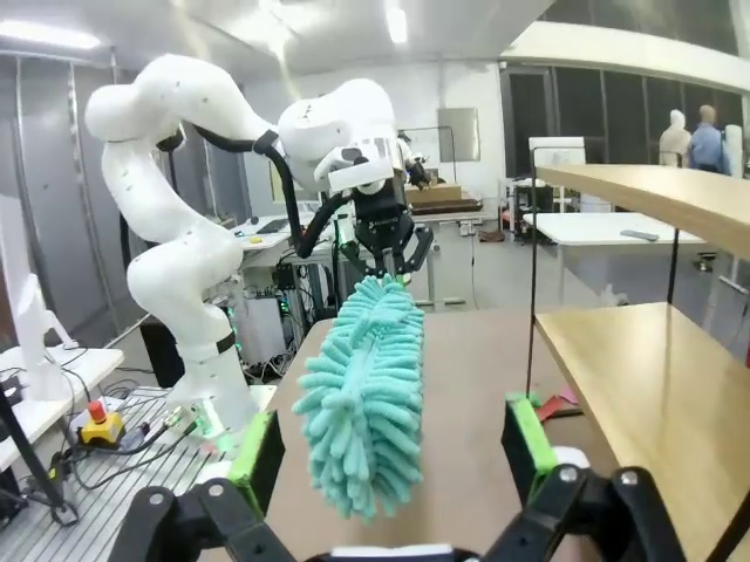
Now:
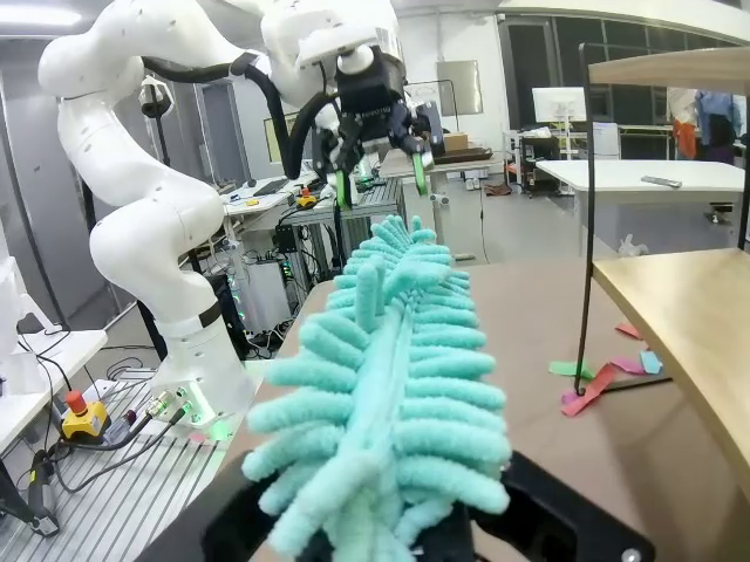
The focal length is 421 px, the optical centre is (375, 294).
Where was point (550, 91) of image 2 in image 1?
[546, 141]
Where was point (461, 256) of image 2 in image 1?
[451, 300]
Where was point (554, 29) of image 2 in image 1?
[554, 79]
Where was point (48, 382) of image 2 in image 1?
[70, 391]
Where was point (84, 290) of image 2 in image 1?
[85, 310]
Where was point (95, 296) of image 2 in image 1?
[94, 317]
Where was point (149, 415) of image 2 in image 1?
[165, 425]
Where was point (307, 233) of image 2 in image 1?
[305, 272]
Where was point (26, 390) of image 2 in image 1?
[48, 397]
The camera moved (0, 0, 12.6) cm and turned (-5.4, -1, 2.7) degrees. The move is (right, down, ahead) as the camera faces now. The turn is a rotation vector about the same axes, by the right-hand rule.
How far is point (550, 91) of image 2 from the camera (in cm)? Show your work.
In image 1: (546, 141)
Lens distortion: too large to triangulate
Depth by eye: about 440.7 cm
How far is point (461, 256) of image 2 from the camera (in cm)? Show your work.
In image 1: (451, 300)
Lens distortion: small
Corrected for the turn = (451, 300) rotated by (5.4, 1, -2.7) degrees = (458, 256)
Disparity in x = 458 - 461 = -3 px, too small to triangulate
Depth by eye: about 327.0 cm
